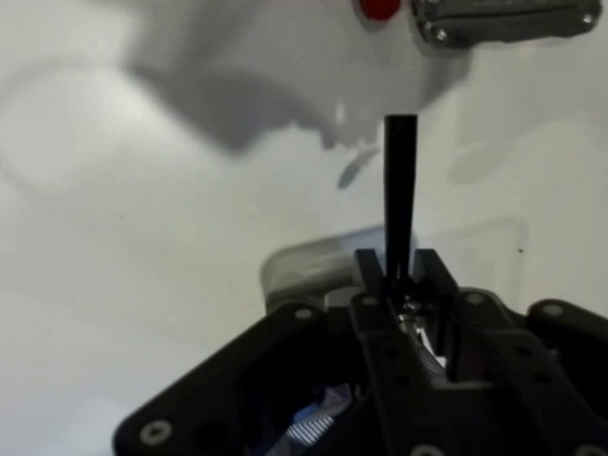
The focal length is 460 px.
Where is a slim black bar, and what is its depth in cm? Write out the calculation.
Position in the image: (399, 189)
Edges: (399, 280), (401, 114)
Size in the image = sqrt((401 - 399)**2 + (280 - 114)**2) = 166 px
Real size ~ 5.6 cm
Depth = focal length * real size / size in the image = 460 * 5.6 / 166 = 15.5 cm
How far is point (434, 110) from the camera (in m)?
0.267
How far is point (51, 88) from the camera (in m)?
0.219
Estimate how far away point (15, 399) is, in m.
0.299
